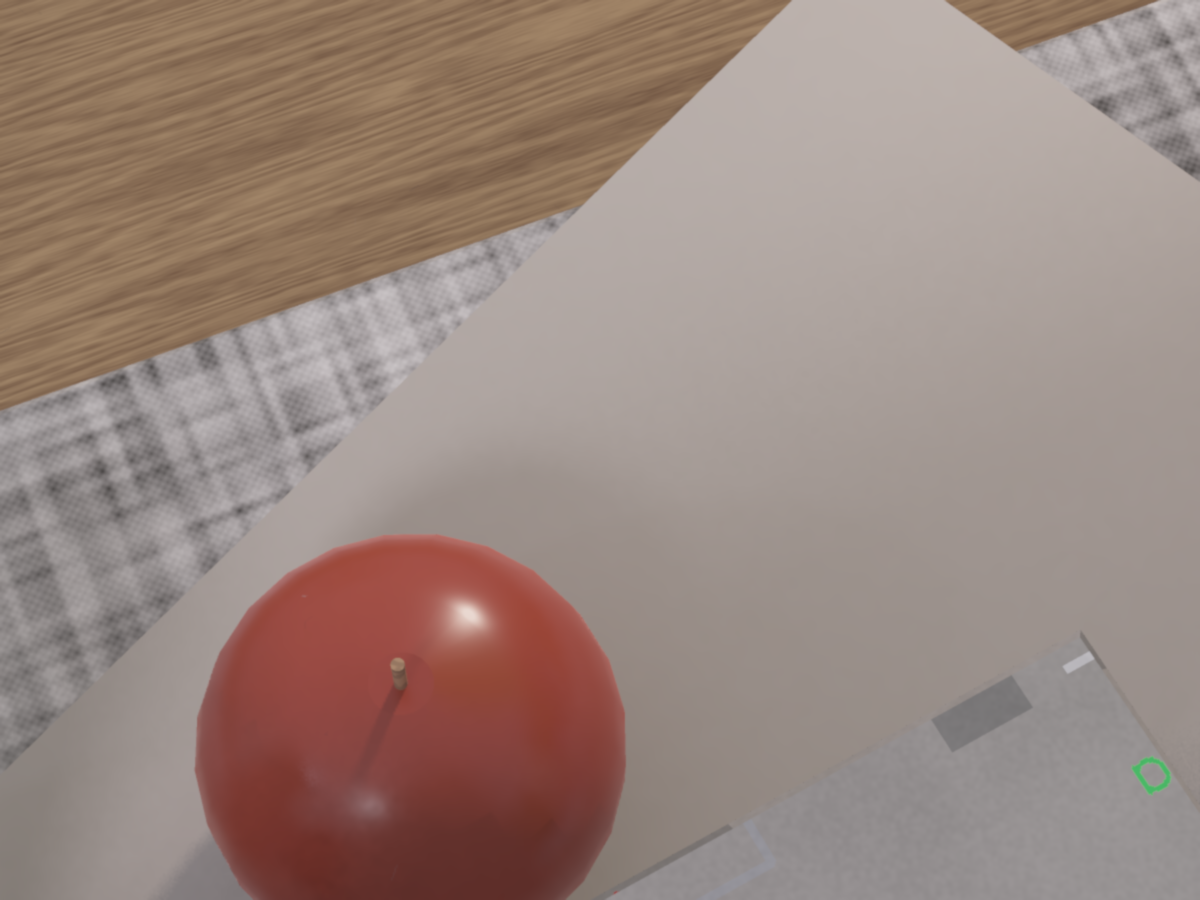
(1) distance from camera to the surface at (338, 573)? No need to be exact.
Solution: 478 millimetres
(2) From the camera, how far is the surface at (291, 236)? No need to be exact.
Solution: 1400 millimetres
(3) Depth reading at the surface at (1114, 206)? No need to be exact.
Solution: 593 millimetres
(4) what is distance between the surface at (338, 573) and the surface at (1114, 206)
No need to be exact.
Solution: 220 millimetres
